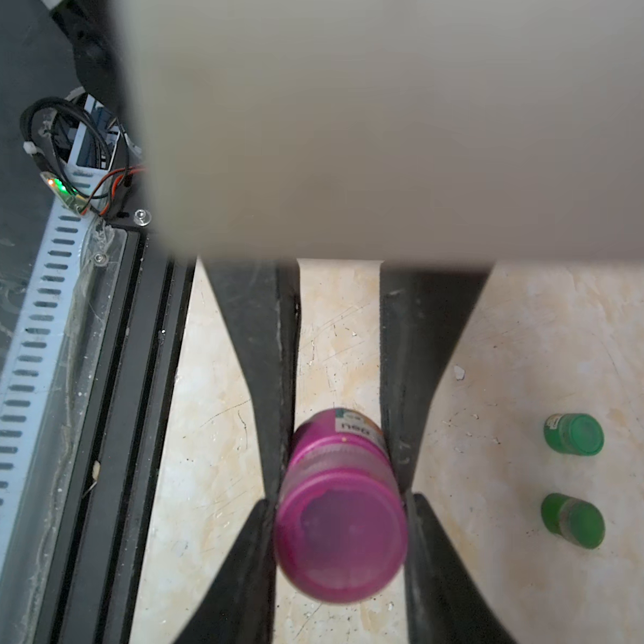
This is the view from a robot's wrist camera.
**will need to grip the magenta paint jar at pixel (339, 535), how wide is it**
30 millimetres

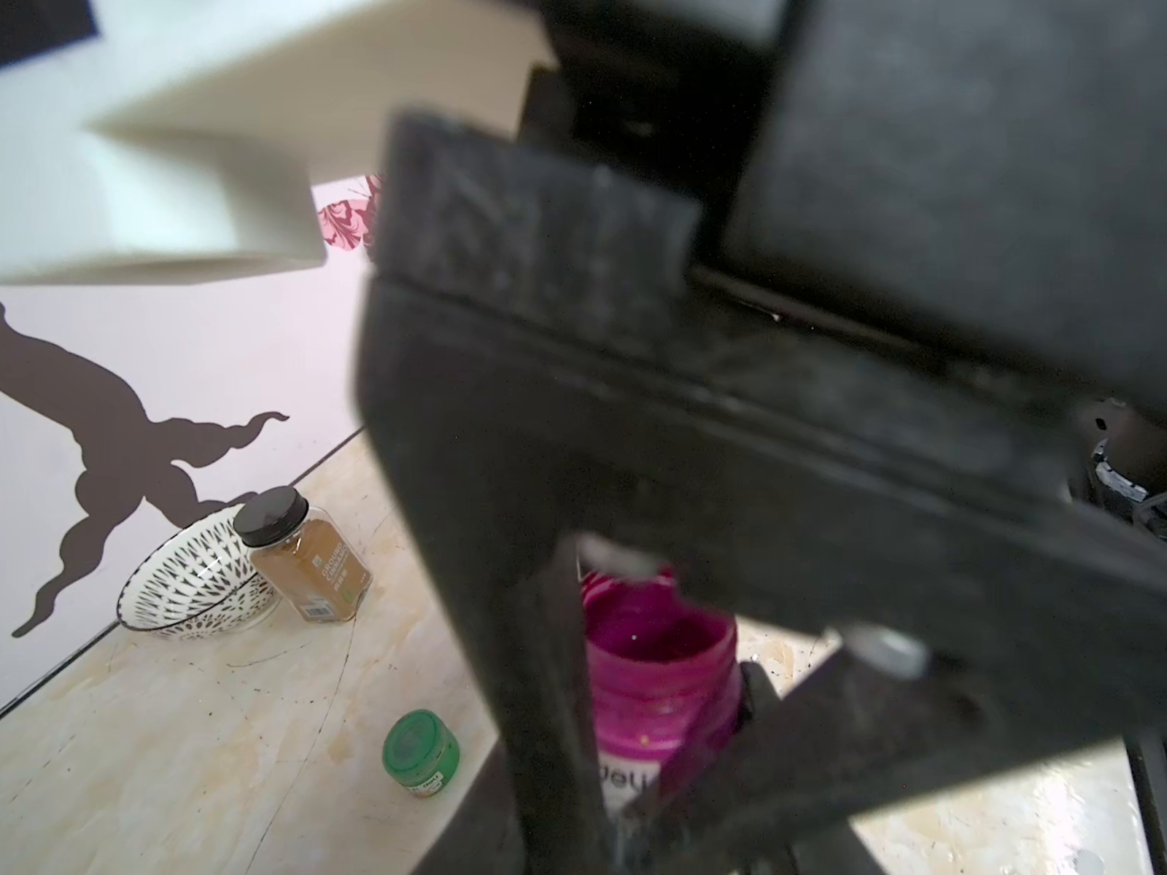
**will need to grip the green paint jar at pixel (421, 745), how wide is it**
45 millimetres

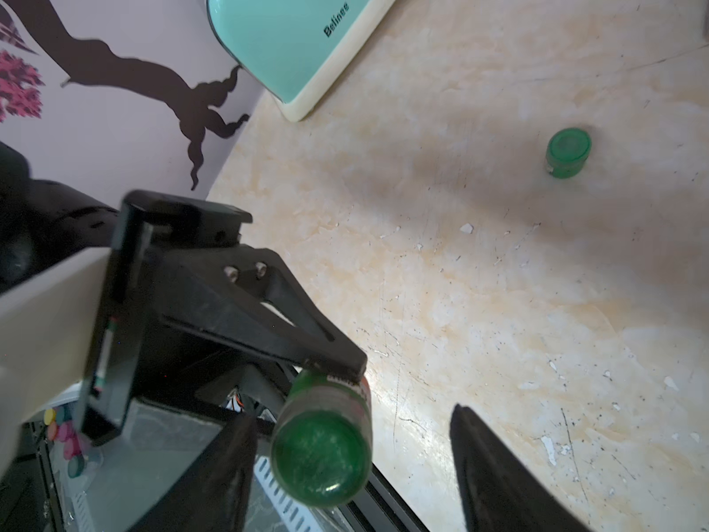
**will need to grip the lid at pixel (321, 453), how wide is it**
29 millimetres

